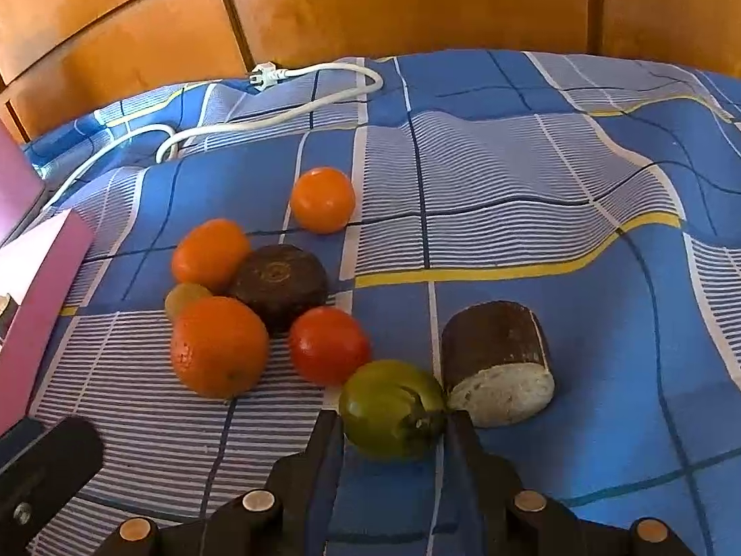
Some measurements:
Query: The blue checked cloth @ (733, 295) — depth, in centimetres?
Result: ~15.1 cm
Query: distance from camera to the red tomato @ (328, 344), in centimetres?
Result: ~14.3 cm
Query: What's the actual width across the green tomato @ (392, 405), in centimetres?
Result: ~3.2 cm
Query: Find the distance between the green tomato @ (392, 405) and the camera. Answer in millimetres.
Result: ~118 mm
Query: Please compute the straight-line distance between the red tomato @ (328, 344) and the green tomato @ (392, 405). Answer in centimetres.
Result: ~3.7 cm
